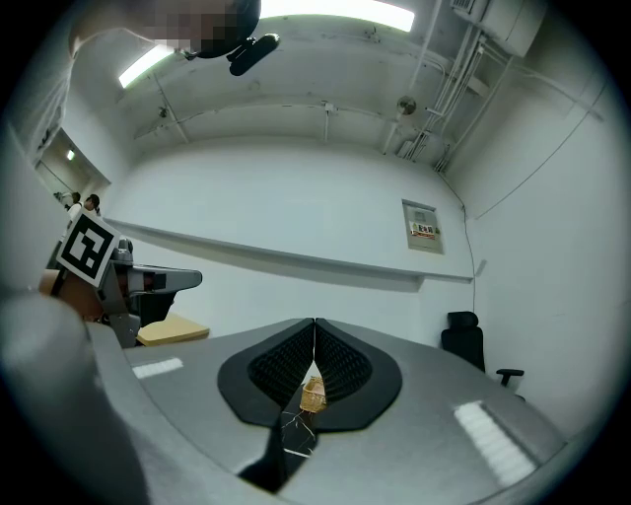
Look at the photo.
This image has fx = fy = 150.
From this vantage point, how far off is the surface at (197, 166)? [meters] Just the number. 1.442
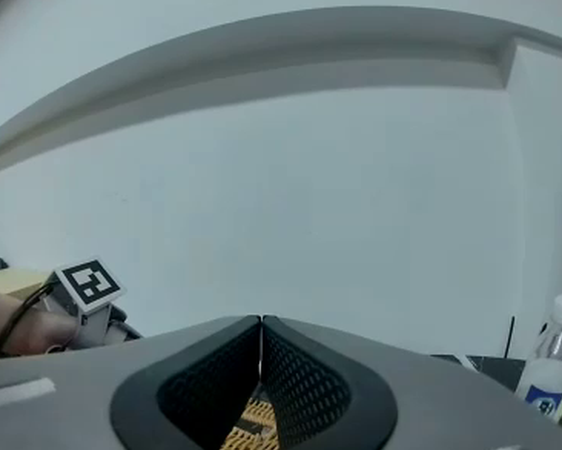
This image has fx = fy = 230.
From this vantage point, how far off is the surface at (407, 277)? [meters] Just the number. 0.621
